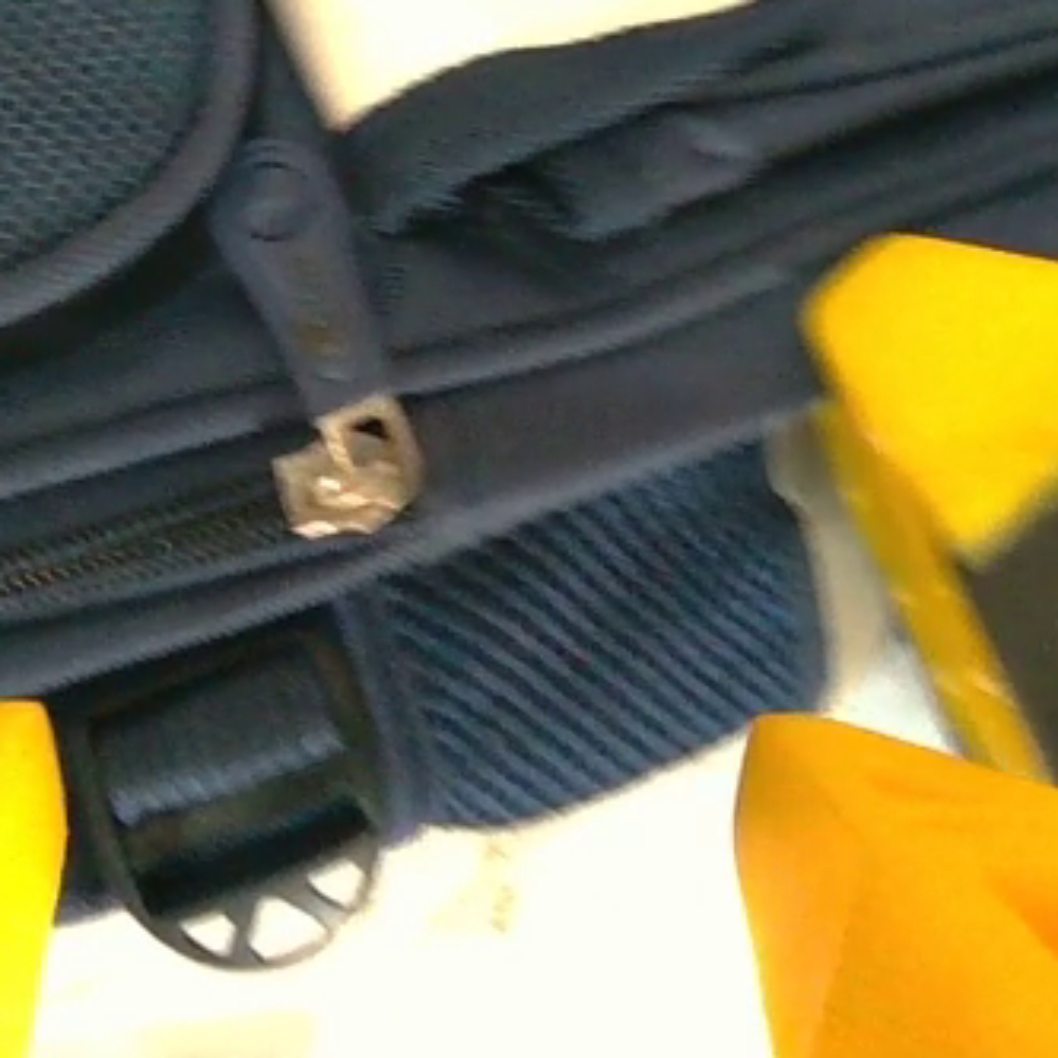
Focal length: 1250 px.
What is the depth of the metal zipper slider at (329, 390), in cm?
13.2
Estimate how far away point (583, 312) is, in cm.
13.7
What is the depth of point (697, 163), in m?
0.135
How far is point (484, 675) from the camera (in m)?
0.147
